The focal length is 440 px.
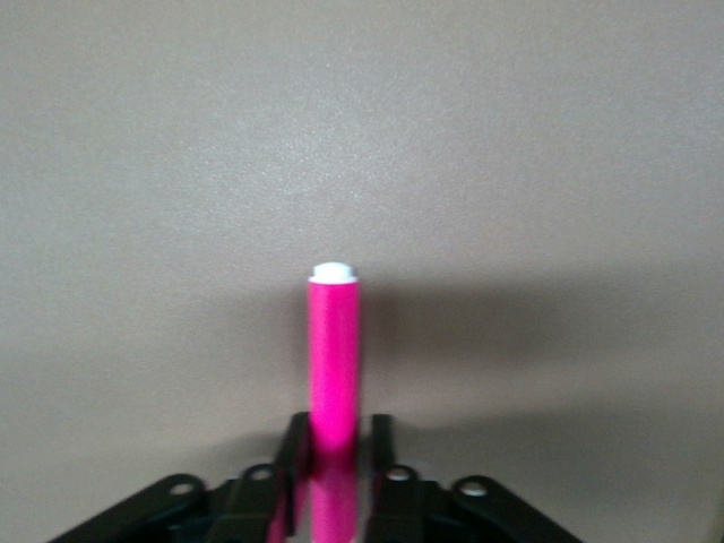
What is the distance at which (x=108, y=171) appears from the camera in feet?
0.50

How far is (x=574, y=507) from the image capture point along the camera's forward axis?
0.15 metres

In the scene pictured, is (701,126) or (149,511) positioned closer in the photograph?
(149,511)

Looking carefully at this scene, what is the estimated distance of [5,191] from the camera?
6.07 inches

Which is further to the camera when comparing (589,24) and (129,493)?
(129,493)

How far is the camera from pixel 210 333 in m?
0.15

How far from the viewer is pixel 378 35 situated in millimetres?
143

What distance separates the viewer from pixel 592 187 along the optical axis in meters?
0.14

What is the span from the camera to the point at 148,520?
0.10 m

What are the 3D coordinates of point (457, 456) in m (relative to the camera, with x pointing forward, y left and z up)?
(0.154, -0.032, -0.063)

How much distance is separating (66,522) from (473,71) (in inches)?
8.62

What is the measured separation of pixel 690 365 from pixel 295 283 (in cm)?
13.7

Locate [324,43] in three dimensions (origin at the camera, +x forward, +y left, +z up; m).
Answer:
(0.144, 0.014, 0.077)

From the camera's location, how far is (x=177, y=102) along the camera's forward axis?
14.8 cm

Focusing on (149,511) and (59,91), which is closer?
(149,511)

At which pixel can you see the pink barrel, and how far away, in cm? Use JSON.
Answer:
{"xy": [336, 362], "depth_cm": 14.1}

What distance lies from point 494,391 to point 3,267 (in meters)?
0.18
